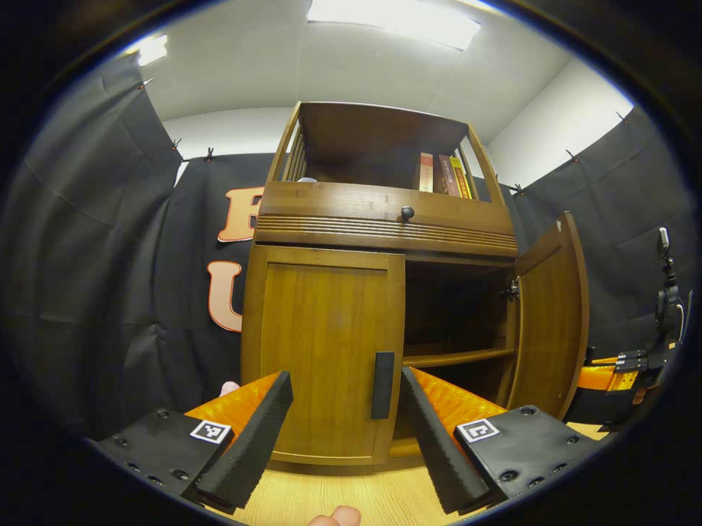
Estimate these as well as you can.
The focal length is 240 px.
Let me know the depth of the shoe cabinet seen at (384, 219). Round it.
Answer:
44 centimetres
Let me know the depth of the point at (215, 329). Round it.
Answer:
84 centimetres
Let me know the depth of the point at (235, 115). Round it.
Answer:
196 centimetres
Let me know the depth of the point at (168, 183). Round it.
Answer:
85 centimetres
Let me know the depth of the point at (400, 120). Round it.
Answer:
68 centimetres
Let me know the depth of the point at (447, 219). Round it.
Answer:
45 centimetres
